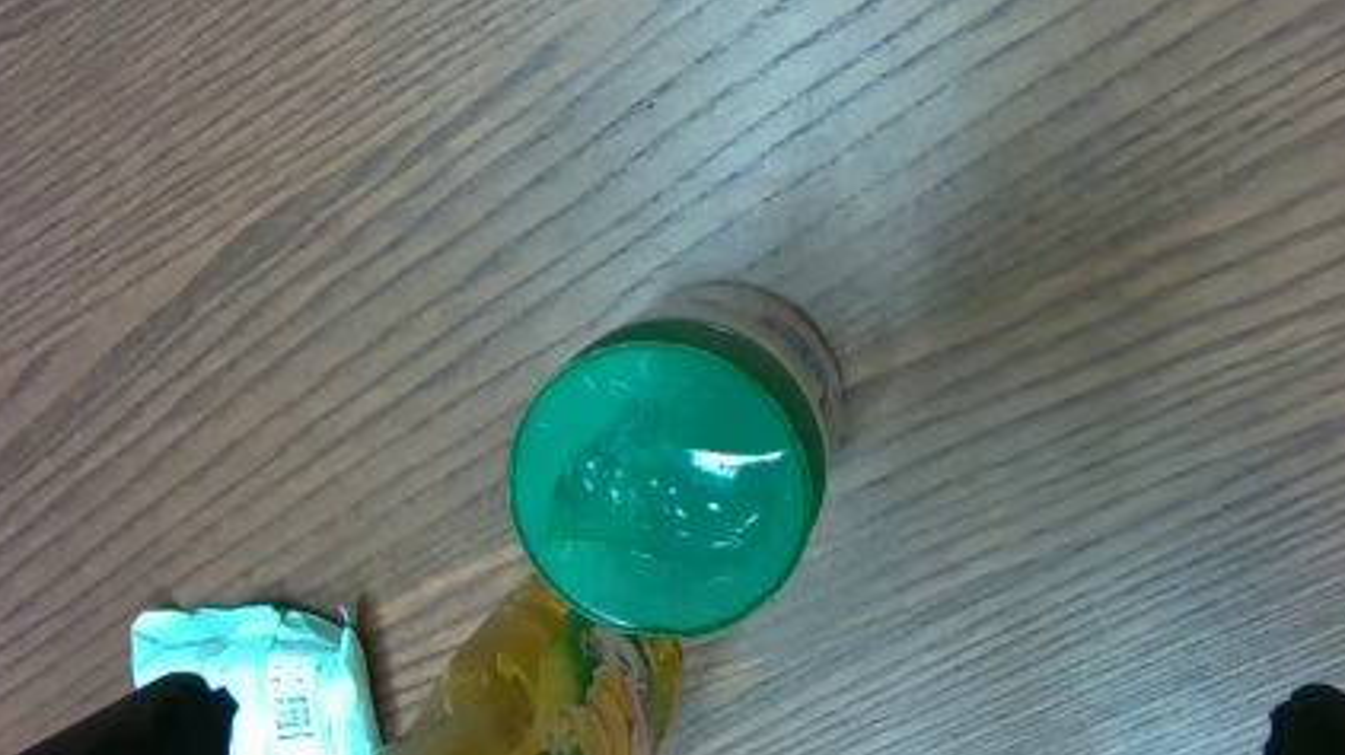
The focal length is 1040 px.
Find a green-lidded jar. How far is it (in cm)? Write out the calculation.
Pixel: (674, 438)
Edge pixels: (580, 353), (791, 565)
Apparent size = √((791 - 580)² + (565 - 353)²) = 299 px
Physical size ≈ 6.1 cm
Distance from the camera = focal length × physical size / apparent size = 1040 × 6.1 / 299 = 21.2 cm
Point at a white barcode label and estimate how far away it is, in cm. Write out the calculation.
Pixel: (291, 676)
Edge pixels: (290, 657), (290, 740)
Apparent size = 740 - 657 = 83 px
Physical size ≈ 2.5 cm
Distance from the camera = focal length × physical size / apparent size = 1040 × 2.5 / 83 = 31.3 cm
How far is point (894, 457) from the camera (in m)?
0.292
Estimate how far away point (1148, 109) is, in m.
0.265
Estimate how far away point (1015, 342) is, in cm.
28.2
